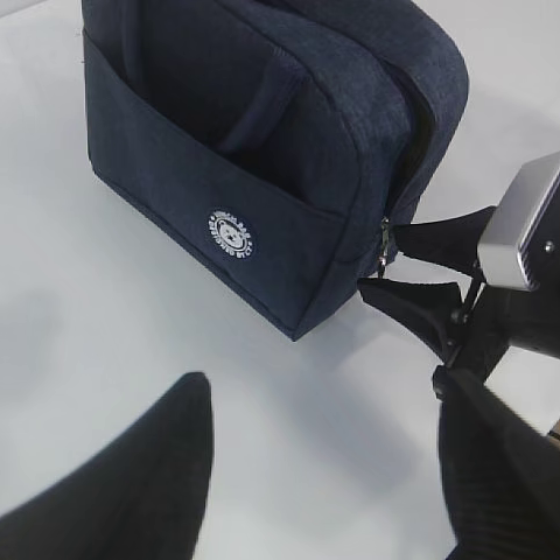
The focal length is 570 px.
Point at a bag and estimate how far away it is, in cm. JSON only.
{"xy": [271, 127], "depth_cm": 28.7}
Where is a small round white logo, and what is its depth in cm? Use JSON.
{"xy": [229, 232], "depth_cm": 35.9}
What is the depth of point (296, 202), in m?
0.304
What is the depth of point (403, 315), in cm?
30.9
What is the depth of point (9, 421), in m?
0.361
